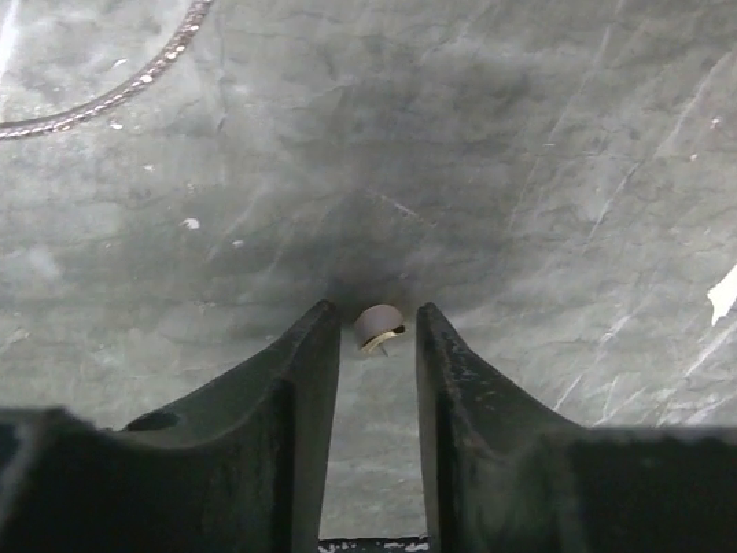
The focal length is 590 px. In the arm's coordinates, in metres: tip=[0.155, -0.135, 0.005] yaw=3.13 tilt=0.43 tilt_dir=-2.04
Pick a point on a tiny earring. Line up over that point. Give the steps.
Tiny earring: pixel (378, 325)
Going straight down, the gripper lands at: (376, 310)
Error right in the image ~ 0.000 m
Error up in the image ~ -0.003 m
Image right, in the arm's axes = (cos(yaw), sin(yaw)) = (cos(3.13), sin(3.13)) = (-1.000, 0.012)
Image up, in the arm's axes = (-sin(yaw), cos(yaw)) = (-0.012, -1.000)
Move = error right * image right + error up * image up = 0.000 * (-1.000, 0.012) + (-0.003) * (-0.012, -1.000) = (0.000, 0.003) m
Goal = tip + move = (0.155, -0.135) + (0.000, 0.003) = (0.155, -0.132) m
Length of the move = sqrt(0.000**2 + 0.003**2) = 0.003 m
Lined up before moving (within 0.02 m)? 0.003 < 0.02, so yes
